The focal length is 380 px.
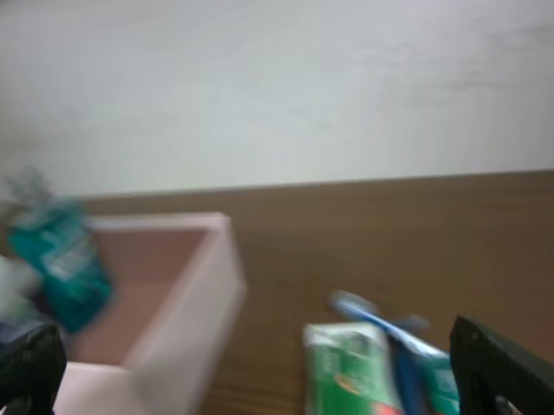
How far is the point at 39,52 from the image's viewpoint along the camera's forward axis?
24.38 inches

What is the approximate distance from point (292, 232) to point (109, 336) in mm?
256

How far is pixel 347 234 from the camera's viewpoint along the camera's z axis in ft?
1.590

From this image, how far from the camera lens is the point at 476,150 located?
22.73 inches

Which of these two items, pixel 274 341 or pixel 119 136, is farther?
pixel 119 136

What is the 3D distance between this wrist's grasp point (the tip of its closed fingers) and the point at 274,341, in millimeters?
258

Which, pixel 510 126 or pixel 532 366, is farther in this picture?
pixel 510 126

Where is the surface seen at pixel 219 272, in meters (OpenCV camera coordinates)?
(-0.054, 0.061, 0.350)

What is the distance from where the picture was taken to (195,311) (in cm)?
29.9

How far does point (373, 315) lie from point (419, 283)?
0.290ft

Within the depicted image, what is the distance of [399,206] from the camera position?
0.533 meters

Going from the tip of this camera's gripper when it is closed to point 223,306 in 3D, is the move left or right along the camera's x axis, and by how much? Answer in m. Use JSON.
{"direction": "left", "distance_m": 0.043}

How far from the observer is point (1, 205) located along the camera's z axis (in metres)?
0.766

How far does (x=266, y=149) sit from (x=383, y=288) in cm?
32.9

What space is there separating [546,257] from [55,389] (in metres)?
0.452

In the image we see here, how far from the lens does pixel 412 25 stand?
51.6cm

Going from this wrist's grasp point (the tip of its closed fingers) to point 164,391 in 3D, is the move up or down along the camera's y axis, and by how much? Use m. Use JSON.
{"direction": "down", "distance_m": 0.091}

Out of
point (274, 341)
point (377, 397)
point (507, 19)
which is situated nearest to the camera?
point (377, 397)

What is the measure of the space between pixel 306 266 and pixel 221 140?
30.3 centimetres

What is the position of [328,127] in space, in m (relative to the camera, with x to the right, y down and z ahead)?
(0.079, -0.126, 0.597)

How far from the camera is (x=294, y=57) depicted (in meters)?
0.557

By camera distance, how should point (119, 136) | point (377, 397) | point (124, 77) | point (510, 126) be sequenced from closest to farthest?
1. point (377, 397)
2. point (510, 126)
3. point (124, 77)
4. point (119, 136)

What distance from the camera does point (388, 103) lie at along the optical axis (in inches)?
22.27

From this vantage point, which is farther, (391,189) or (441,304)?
(391,189)

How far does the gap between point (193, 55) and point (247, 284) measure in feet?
1.236

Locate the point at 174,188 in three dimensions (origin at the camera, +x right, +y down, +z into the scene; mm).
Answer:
(-195, -36, 698)

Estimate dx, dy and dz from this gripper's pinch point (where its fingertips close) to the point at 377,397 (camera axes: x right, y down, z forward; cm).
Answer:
(7.3, 8.7, 15.2)
